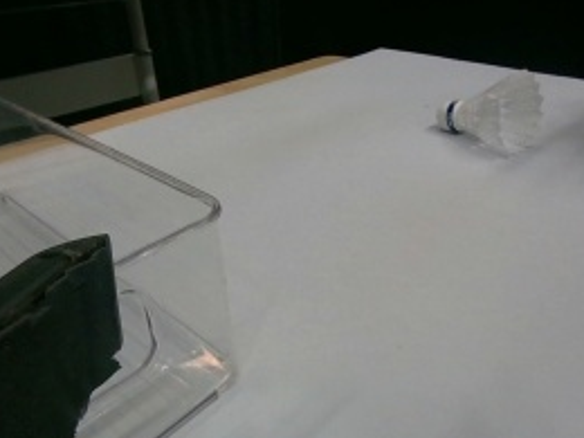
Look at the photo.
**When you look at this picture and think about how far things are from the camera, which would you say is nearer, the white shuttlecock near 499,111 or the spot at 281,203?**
The spot at 281,203.

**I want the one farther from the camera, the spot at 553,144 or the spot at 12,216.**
The spot at 553,144.

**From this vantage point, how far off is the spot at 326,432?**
~17.3 centimeters.

